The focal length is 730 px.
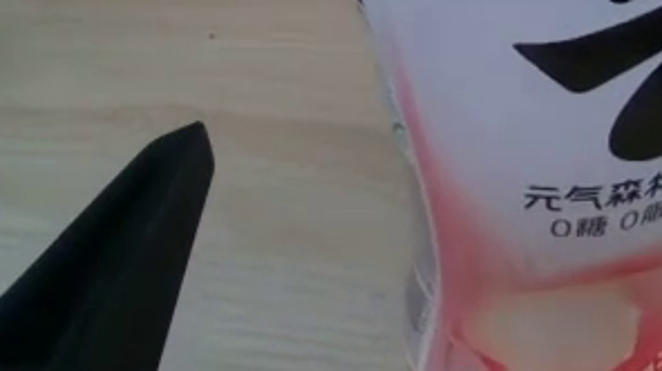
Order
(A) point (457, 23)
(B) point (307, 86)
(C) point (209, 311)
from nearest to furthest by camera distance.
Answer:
(A) point (457, 23) < (C) point (209, 311) < (B) point (307, 86)

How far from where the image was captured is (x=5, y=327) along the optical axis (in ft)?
0.280

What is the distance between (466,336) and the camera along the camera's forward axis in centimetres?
13.6

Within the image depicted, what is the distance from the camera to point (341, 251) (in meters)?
0.225

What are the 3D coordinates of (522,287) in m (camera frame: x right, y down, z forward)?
(0.032, 0.017, 0.119)

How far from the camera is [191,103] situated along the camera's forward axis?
11.30 inches

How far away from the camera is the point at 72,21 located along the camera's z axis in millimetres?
345

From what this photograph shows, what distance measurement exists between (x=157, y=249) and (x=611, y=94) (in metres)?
0.063

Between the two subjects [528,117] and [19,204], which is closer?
[528,117]

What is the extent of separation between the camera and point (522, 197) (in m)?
0.102

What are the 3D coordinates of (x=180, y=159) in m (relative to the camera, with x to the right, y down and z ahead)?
(-0.022, -0.004, 0.113)

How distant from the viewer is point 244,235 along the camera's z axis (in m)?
0.236

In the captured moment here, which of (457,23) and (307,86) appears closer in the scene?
(457,23)

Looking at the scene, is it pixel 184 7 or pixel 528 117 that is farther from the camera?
pixel 184 7

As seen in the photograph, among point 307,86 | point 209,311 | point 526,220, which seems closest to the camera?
point 526,220

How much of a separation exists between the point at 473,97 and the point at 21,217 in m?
0.208

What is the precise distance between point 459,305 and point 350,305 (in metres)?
0.085

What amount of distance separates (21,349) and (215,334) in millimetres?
132

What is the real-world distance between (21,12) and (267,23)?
0.400 feet

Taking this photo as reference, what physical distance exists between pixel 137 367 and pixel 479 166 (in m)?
0.051

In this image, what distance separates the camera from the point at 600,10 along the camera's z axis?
77 mm

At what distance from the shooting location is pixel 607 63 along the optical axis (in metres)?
0.082

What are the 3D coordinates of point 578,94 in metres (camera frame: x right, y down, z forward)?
(0.030, -0.011, 0.086)
